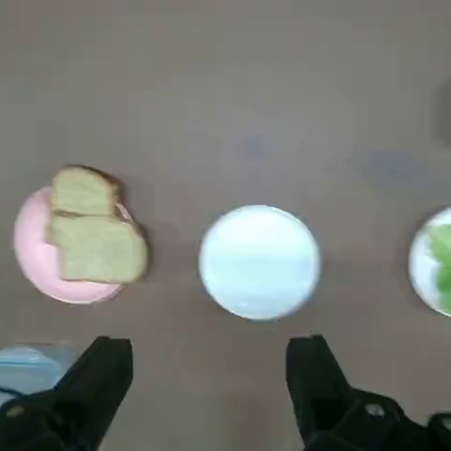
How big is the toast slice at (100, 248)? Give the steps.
True span ≈ 14.1 cm
Edge pixels: (60, 248), (147, 250)
Apparent span = sqrt((147 - 60)^2 + (250 - 248)^2) = 87 px
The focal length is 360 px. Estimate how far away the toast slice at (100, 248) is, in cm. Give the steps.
Distance = focal length * true span / apparent span = 360 * 14.1 / 87 = 58.3 cm
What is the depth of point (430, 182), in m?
0.573
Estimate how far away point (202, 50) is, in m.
0.567
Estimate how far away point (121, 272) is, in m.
0.564
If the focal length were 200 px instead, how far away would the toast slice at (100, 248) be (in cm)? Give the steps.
Distance = focal length * true span / apparent span = 200 * 14.1 / 87 = 32.4 cm
